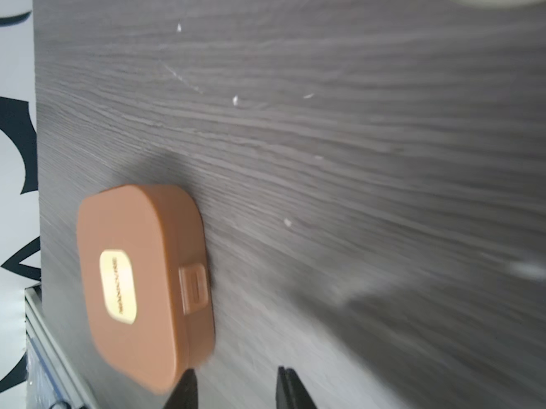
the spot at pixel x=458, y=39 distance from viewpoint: 8 centimeters.
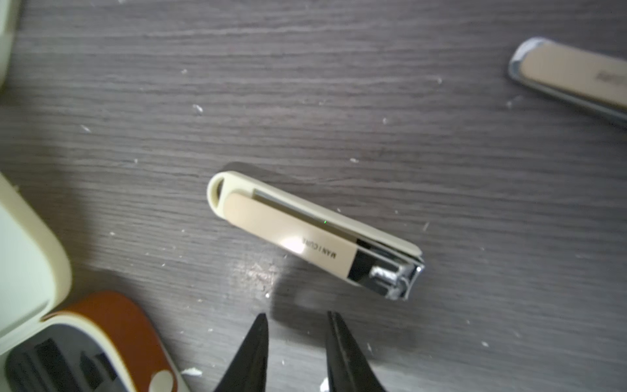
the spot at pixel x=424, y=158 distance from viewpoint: 8 centimeters.
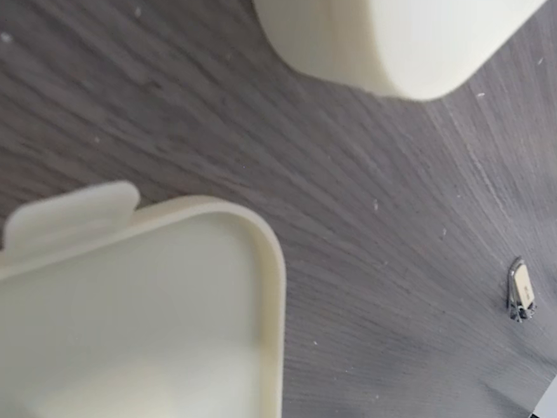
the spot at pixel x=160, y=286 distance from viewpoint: 9 centimeters.
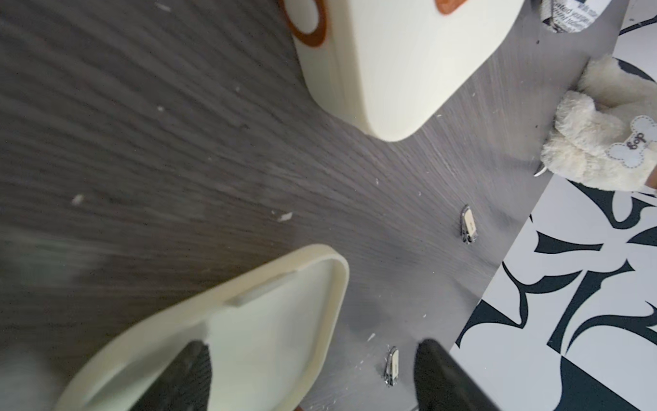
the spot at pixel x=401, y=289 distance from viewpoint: 29 centimeters.
